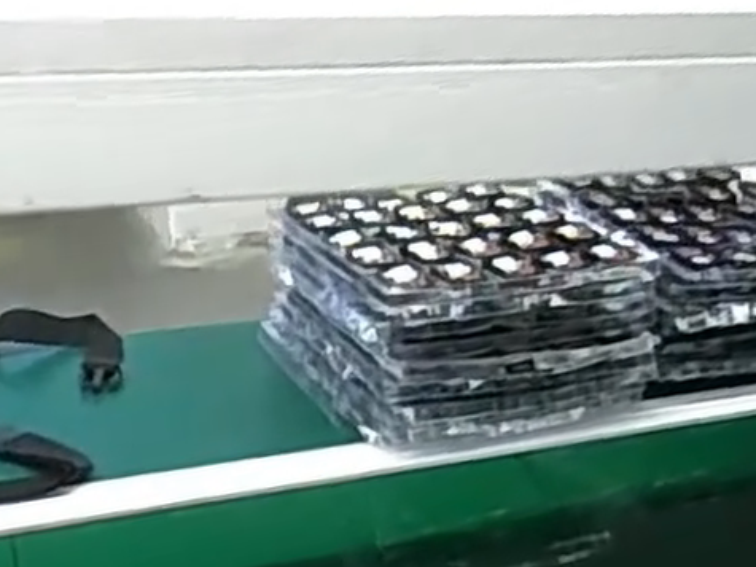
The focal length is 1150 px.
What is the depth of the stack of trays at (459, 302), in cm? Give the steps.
Edge pixels: (263, 330), (654, 302)
True size ~ 36.7 cm
Size in the image = sqrt((654 - 263)**2 + (330 - 302)**2) = 392 px
Depth = focal length * true size / size in the image = 1150 * 36.7 / 392 = 107.7 cm
